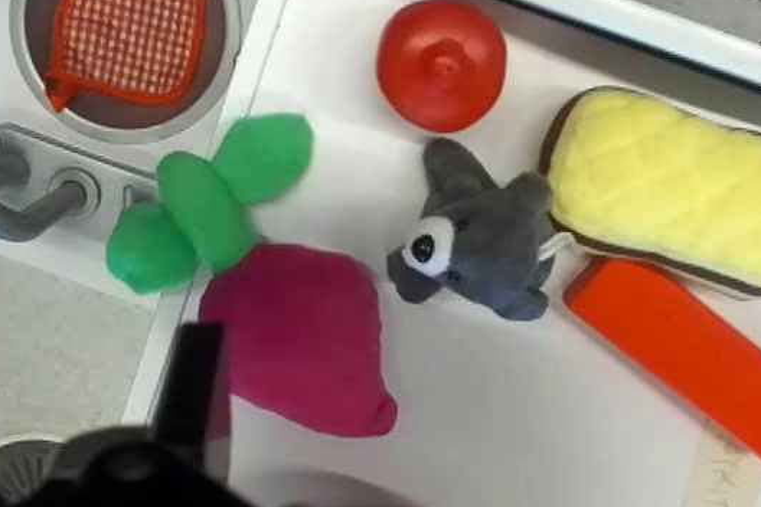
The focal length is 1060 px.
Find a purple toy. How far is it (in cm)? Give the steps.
Position in the image: (290, 301)
Endpoints: (276, 244), (310, 428)
Apparent span = √((310 − 276)² + (428 − 244)²) = 187 px
True span ≈ 6.2 cm
Distance = focal length × true span / apparent span = 1060 × 6.2 / 187 = 35.1 cm
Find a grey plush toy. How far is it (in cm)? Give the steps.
Position in the image: (476, 251)
Endpoints: (421, 219), (552, 241)
Apparent span = √((552 − 421)² + (241 − 219)²) = 133 px
True span ≈ 3.9 cm
Distance = focal length × true span / apparent span = 1060 × 3.9 / 133 = 31.1 cm
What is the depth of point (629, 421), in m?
0.378
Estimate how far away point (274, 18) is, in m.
0.354
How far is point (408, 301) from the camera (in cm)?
34.1
